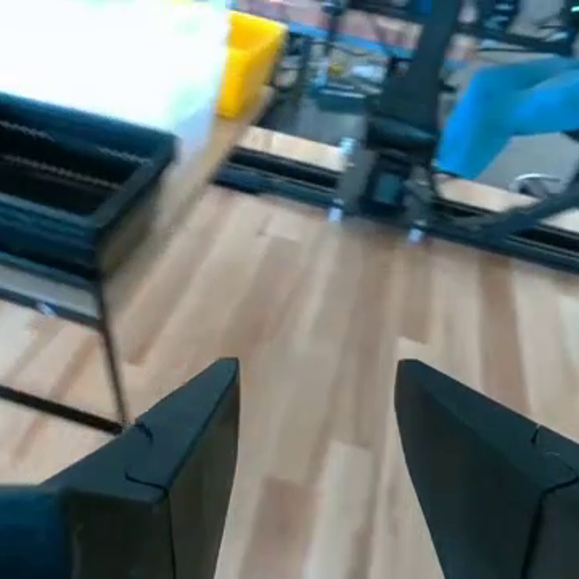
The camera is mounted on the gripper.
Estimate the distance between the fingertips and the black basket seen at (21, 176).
13.6 inches.

